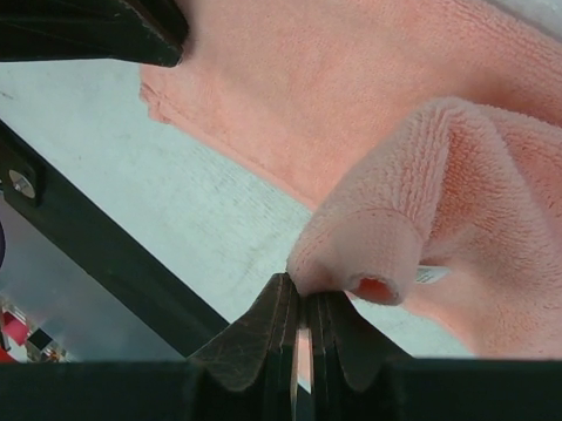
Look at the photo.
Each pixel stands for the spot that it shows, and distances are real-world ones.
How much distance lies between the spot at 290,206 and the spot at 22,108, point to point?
230 millimetres.

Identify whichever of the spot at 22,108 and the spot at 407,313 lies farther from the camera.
The spot at 22,108.

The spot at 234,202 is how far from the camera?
275 millimetres.

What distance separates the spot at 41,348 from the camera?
784 millimetres.

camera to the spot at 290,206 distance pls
250 millimetres.

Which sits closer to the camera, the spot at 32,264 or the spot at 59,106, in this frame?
The spot at 59,106.

